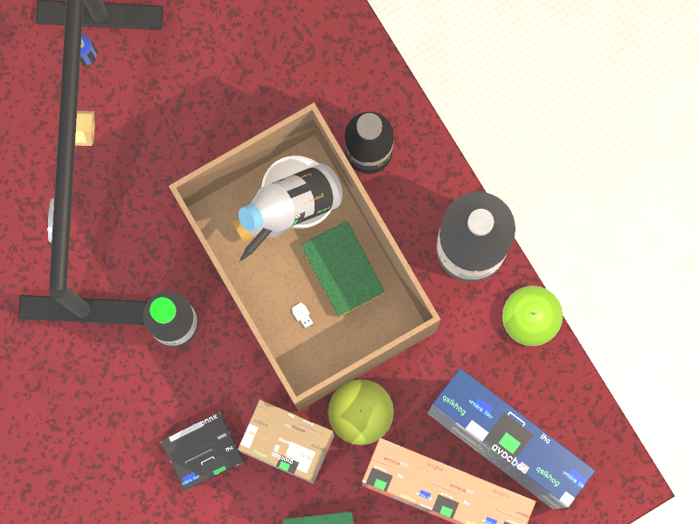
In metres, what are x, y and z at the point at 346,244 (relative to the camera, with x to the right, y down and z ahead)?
(-0.004, -0.022, 3.704)

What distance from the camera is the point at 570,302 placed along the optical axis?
4.458m

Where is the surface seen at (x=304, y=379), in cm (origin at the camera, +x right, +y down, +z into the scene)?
(-5.6, 14.8, 371.8)

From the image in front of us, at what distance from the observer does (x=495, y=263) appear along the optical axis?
3538 millimetres

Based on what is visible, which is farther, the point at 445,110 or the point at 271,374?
the point at 445,110

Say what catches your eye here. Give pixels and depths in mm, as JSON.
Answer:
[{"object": "bottle", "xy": [369, 142], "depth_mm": 3557}]

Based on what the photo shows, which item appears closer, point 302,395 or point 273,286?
point 302,395

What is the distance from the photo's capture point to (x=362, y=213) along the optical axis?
12.200 ft

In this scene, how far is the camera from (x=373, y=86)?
3.755 metres

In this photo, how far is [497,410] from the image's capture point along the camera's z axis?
3437 mm

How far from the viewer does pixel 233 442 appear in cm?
368.6

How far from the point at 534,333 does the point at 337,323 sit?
9.90 inches

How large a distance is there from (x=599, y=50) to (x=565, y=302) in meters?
0.388

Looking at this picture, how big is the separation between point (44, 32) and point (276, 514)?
679 mm

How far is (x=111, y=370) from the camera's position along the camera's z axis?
372.3 cm

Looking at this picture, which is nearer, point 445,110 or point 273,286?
point 273,286

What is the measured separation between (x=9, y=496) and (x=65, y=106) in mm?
561

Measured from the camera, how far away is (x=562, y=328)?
12.223 ft
